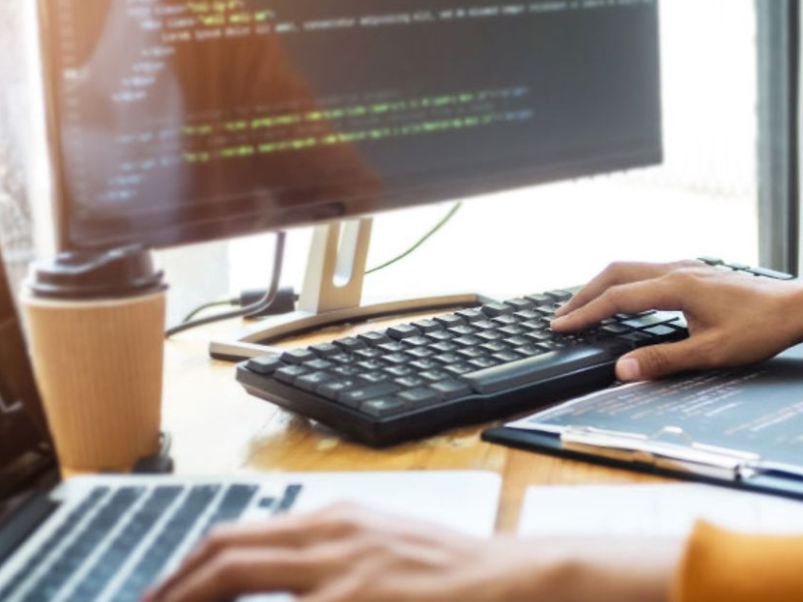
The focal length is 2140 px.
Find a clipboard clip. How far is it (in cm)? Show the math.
Position in the image: (663, 452)
Edge pixels: (559, 434), (758, 468)
Size in the image = sqrt((758 - 559)^2 + (468 - 434)^2) = 202 px
True size ≈ 10.6 cm
Distance = focal length * true size / size in the image = 2140 * 10.6 / 202 = 112.3 cm
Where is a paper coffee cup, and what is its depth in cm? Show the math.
Position in the image: (99, 356)
Edge pixels: (90, 253), (109, 470)
Size in the image = sqrt((109 - 90)^2 + (470 - 253)^2) = 218 px
True size ≈ 12.0 cm
Distance = focal length * true size / size in the image = 2140 * 12.0 / 218 = 117.8 cm
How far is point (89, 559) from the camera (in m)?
1.013
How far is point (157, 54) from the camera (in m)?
1.227
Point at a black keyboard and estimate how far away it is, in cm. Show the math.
Position in the image: (457, 366)
Edge pixels: (248, 390), (787, 278)
Size in the image = sqrt((787 - 248)^2 + (390 - 278)^2) = 551 px
True size ≈ 32.1 cm
Distance = focal length * true size / size in the image = 2140 * 32.1 / 551 = 124.7 cm
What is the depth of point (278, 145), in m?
1.293
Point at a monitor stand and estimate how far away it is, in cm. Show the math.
Position in the image: (333, 294)
Edge pixels: (211, 344), (478, 294)
Size in the image = sqrt((478 - 211)^2 + (344 - 294)^2) = 272 px
True size ≈ 18.8 cm
Distance = focal length * true size / size in the image = 2140 * 18.8 / 272 = 147.9 cm
